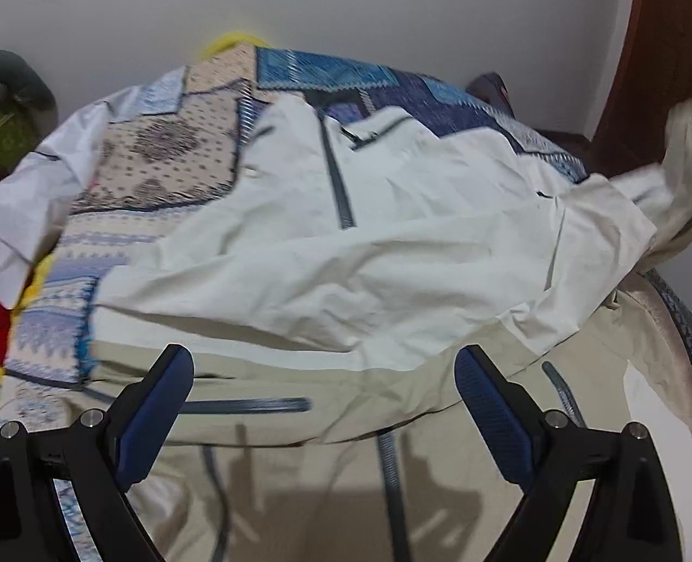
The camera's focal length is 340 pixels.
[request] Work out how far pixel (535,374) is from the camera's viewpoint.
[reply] Around 0.219 meters.
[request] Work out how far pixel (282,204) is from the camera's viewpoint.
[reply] Around 0.283 meters.
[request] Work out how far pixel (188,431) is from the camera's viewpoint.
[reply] Around 0.205 meters.
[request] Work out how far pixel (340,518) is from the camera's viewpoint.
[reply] Around 0.183 meters.
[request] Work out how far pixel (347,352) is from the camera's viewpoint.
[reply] Around 0.244 meters.
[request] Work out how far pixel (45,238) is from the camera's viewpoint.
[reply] Around 0.322 meters.
